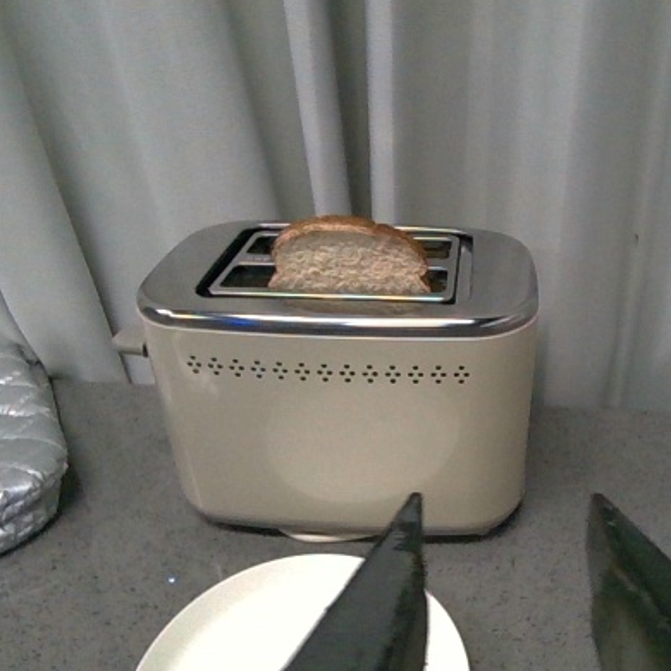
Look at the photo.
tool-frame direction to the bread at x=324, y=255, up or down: down
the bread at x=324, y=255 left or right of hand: left
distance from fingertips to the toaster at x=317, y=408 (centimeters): 32.8
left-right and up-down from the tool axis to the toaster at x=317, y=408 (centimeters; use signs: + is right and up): [-8.0, -16.7]
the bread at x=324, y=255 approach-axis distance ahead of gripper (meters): 0.302
